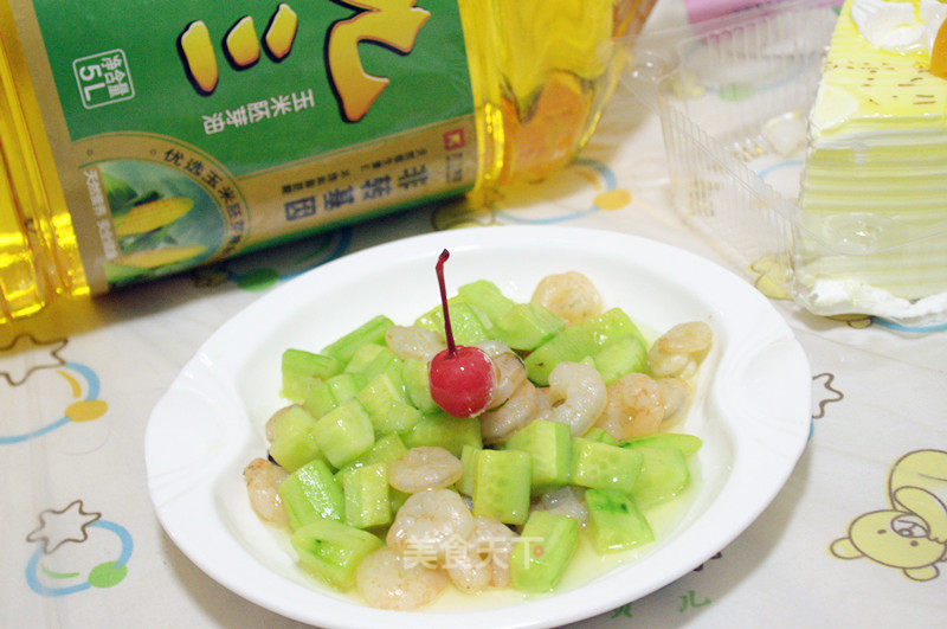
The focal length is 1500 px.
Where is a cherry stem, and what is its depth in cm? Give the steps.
Location: (445, 302)
Endpoints: (440, 252), (451, 357)
Apparent size = sqrt((451 - 440)^2 + (357 - 252)^2) = 106 px
Real size ≈ 3.4 cm
Depth = focal length * real size / apparent size = 1500 * 3.4 / 106 = 48.1 cm
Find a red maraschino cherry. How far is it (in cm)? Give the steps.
Location: (459, 367)
Endpoints: (440, 252), (468, 416)
Apparent size = sqrt((468 - 440)^2 + (416 - 252)^2) = 166 px
Real size ≈ 5.4 cm
Depth = focal length * real size / apparent size = 1500 * 5.4 / 166 = 48.8 cm
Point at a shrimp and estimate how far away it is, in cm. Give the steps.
Location: (398, 582)
Endpoints: (355, 575), (445, 586)
Apparent size = sqrt((445 - 355)^2 + (586 - 575)^2) = 91 px
Real size ≈ 2.8 cm
Depth = focal length * real size / apparent size = 1500 * 2.8 / 91 = 46.2 cm
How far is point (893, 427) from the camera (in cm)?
53.8
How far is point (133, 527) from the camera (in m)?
0.531
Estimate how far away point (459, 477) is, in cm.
49.2
